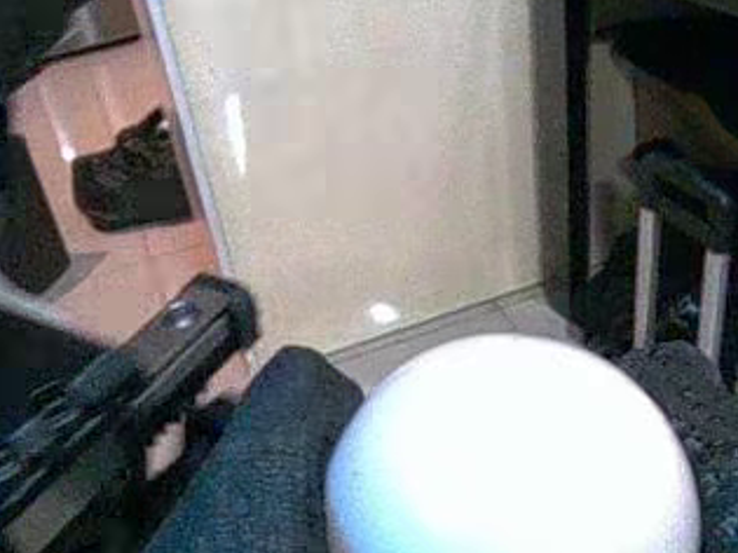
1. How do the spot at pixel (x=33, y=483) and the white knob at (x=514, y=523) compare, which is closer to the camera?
white knob at (x=514, y=523)
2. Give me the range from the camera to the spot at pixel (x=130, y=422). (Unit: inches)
5.7
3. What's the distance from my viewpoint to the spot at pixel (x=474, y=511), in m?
0.066
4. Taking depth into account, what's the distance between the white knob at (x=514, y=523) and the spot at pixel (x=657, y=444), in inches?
0.6
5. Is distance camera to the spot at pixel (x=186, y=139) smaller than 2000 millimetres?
yes
